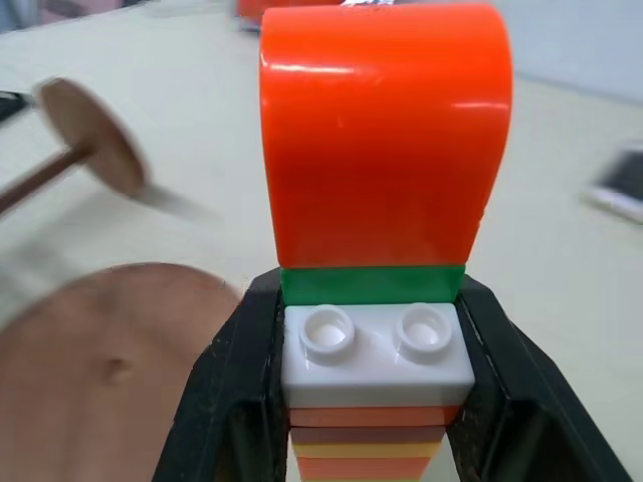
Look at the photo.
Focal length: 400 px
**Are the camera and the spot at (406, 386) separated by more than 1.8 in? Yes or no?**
yes

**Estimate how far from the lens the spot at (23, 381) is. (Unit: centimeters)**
I'd say 18 cm.

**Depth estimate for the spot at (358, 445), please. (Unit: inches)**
About 3 in.

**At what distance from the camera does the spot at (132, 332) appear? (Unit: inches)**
Roughly 8 in.

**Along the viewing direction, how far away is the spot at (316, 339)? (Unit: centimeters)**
7 cm from the camera.

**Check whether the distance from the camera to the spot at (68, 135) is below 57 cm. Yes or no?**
yes

